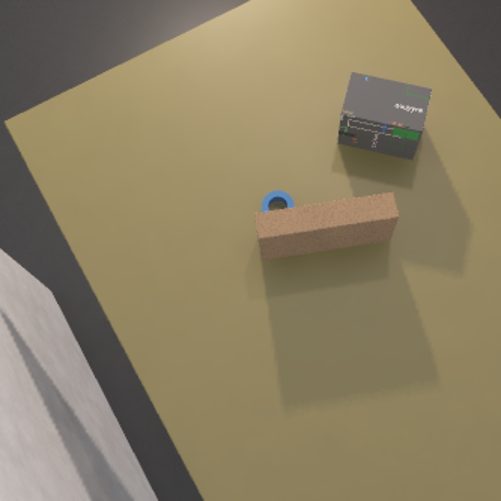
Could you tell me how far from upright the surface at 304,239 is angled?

Roughly 0°

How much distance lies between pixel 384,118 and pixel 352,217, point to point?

Roughly 178 mm

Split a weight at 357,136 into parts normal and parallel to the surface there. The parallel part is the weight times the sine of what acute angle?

Roughly 90°

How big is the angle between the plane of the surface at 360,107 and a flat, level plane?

Roughly 0°

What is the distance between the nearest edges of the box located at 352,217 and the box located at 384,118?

Roughly 113 mm

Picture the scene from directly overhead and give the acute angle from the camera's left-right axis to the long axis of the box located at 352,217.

Roughly 8°

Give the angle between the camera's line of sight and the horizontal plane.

Roughly 70°

